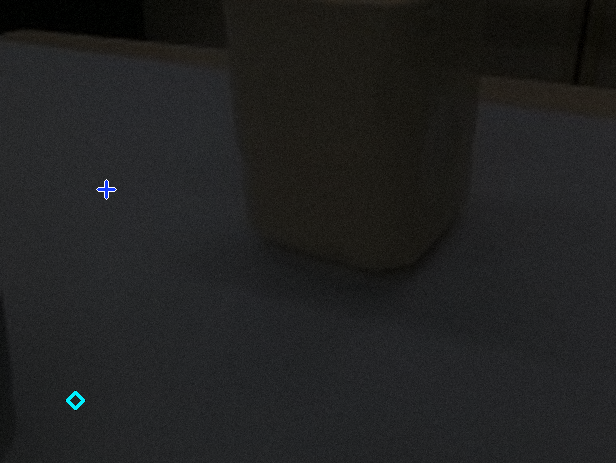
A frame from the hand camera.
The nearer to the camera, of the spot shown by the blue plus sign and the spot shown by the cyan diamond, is the spot shown by the cyan diamond.
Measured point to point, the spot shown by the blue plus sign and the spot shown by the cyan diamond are fifteen centimetres apart.
